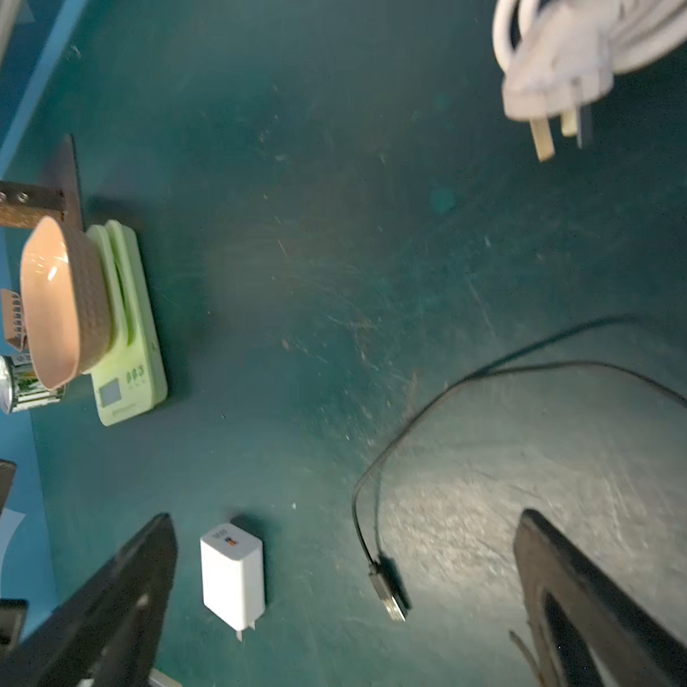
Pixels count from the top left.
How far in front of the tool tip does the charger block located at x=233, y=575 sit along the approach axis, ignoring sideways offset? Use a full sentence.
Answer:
The charger block located at x=233, y=575 lies ahead of the gripper tips, along the gripper axis, by 11.9cm.
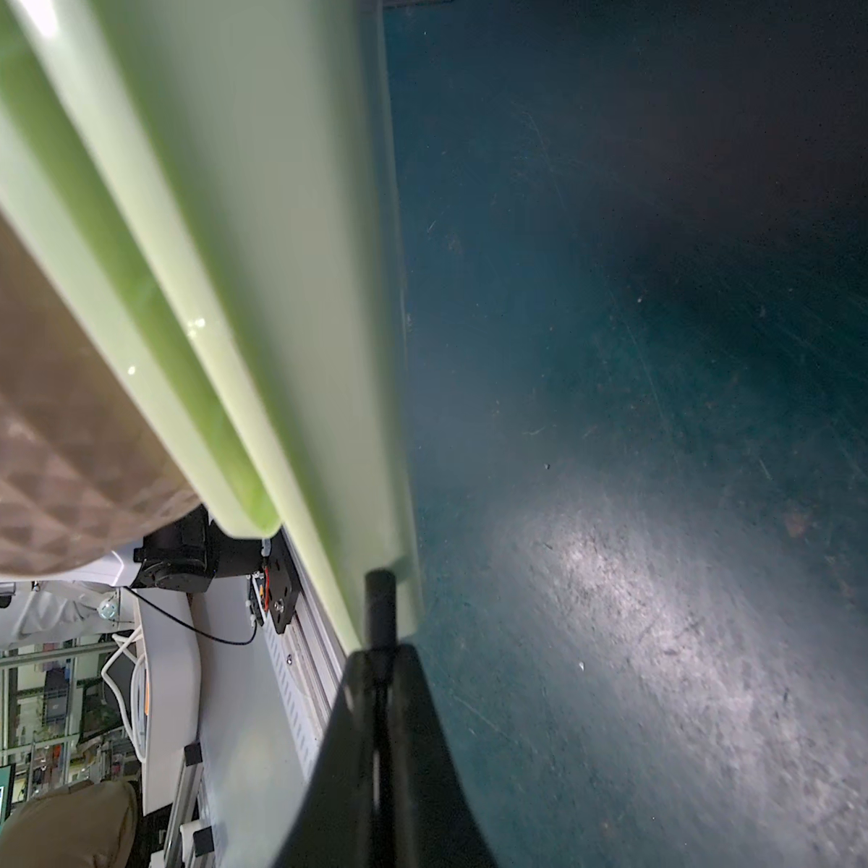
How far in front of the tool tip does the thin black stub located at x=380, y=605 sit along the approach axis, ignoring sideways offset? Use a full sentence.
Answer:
The thin black stub located at x=380, y=605 lies ahead of the gripper tips, along the gripper axis, by 0.5cm.
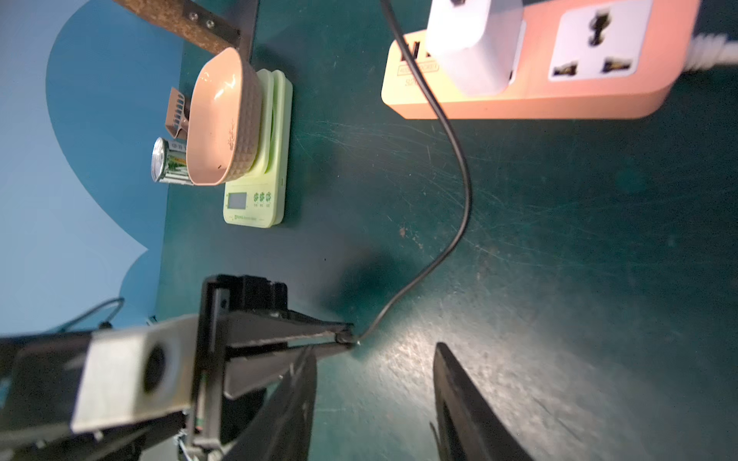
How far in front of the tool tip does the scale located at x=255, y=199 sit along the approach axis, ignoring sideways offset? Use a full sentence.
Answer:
The scale located at x=255, y=199 lies ahead of the gripper tips, along the gripper axis, by 24.7cm.
